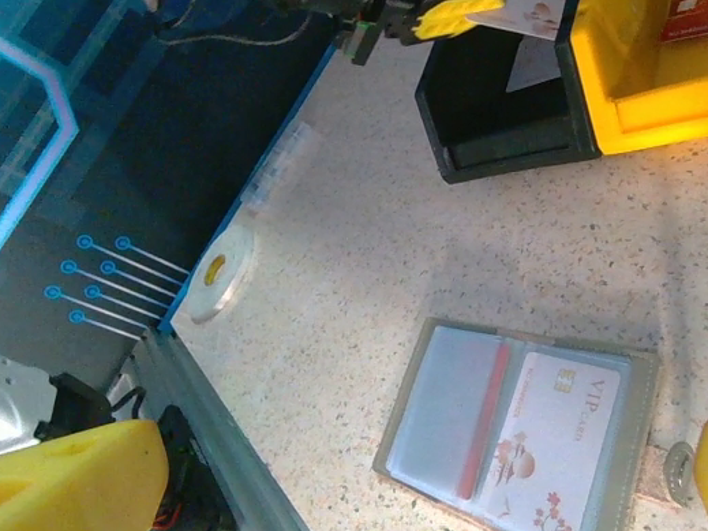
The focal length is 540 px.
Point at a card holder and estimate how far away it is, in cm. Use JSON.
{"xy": [439, 414], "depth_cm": 31.3}
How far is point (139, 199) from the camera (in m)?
0.702
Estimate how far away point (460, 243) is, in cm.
38.8
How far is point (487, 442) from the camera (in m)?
0.283
